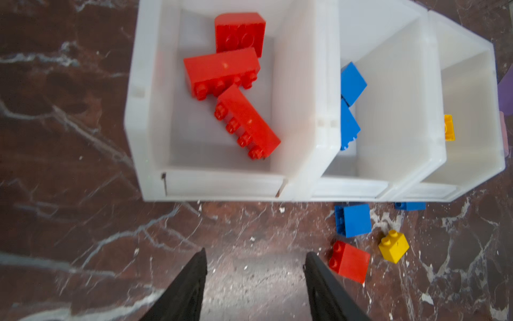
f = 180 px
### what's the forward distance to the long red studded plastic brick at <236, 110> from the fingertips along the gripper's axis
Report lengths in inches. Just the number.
3.7

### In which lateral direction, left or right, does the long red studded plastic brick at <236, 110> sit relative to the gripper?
left

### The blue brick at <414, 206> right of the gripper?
yes

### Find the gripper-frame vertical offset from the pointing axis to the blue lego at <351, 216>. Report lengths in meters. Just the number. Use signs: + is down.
0.060

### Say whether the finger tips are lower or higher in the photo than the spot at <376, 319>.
higher

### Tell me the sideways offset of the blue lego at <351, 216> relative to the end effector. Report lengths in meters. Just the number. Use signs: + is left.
-0.112

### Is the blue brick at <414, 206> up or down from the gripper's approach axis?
down

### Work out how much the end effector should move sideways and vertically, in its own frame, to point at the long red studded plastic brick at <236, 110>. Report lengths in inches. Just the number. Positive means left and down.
[0.6, -2.1]

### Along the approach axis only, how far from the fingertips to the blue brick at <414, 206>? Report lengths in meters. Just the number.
0.125

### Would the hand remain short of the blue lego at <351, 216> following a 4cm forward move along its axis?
yes

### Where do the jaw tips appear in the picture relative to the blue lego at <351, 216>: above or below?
below

